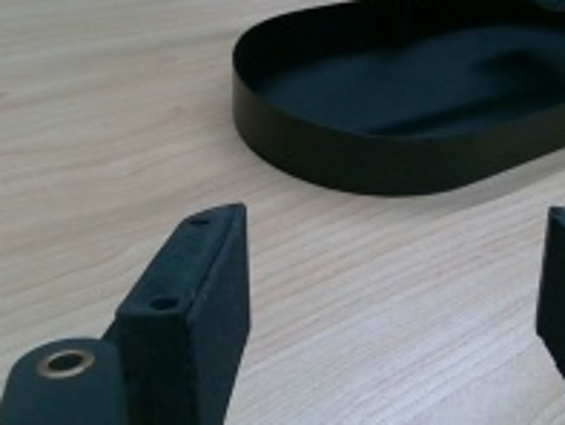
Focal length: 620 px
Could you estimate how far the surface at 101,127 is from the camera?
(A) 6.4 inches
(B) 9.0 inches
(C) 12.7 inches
C
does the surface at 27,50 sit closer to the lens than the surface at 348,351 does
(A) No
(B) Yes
A
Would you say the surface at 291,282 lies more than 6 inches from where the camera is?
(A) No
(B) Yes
B
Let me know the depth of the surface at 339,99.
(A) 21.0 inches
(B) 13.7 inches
B
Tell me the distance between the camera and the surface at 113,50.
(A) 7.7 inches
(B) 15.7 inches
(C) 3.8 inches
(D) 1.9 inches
B
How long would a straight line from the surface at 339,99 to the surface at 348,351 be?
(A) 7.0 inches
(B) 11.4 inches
A
